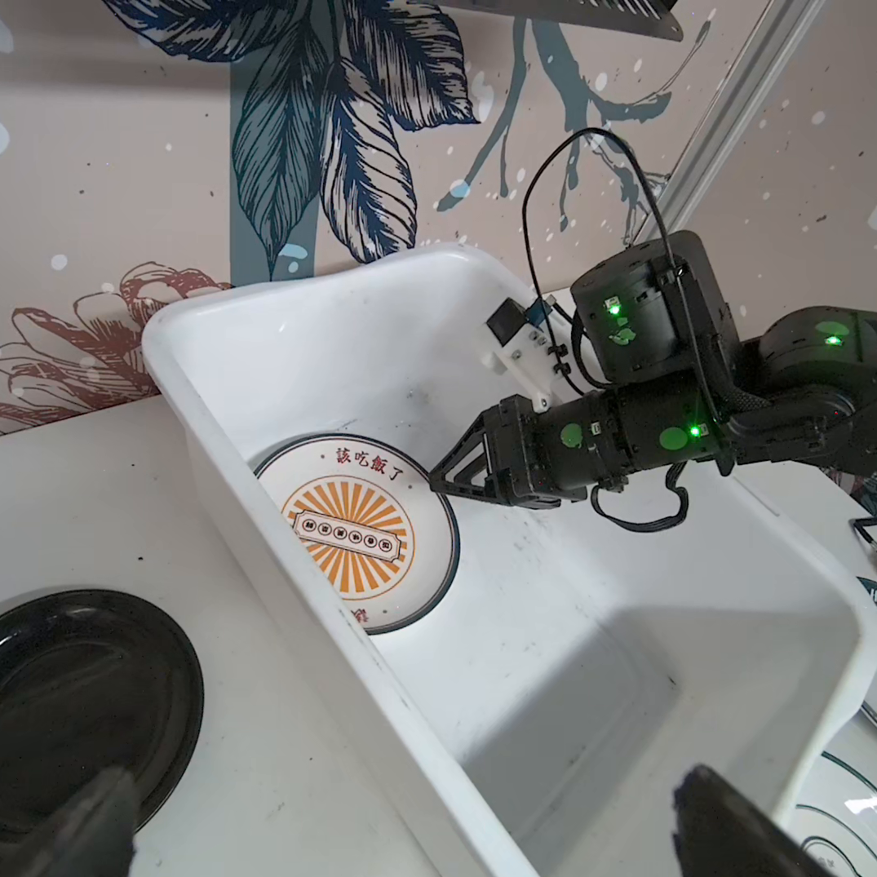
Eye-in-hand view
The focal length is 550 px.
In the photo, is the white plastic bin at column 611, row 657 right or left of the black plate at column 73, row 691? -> right
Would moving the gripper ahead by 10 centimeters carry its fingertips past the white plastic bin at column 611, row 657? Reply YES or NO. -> NO
